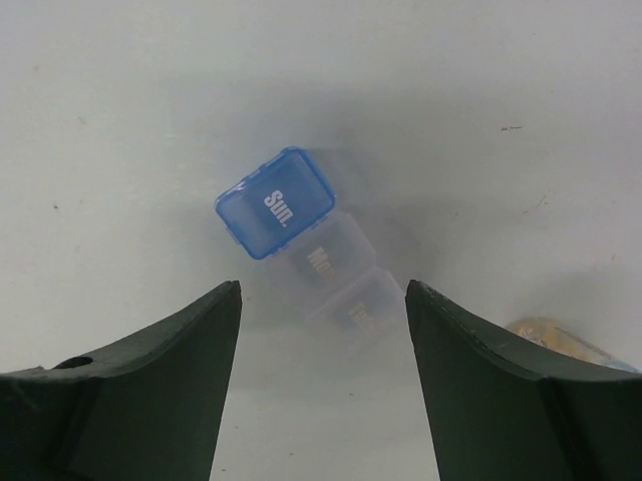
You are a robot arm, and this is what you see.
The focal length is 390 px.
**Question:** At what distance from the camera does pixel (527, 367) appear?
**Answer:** 6.8 centimeters.

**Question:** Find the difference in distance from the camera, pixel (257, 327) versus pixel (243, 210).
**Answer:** 3.2 centimeters.

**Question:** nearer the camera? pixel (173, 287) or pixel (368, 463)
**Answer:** Pixel (173, 287).

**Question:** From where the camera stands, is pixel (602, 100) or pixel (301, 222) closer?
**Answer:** Pixel (301, 222).

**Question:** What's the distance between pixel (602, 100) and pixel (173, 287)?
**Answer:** 21.5 centimeters.

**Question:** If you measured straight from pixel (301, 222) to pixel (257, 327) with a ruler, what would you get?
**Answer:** 5.8 centimeters.

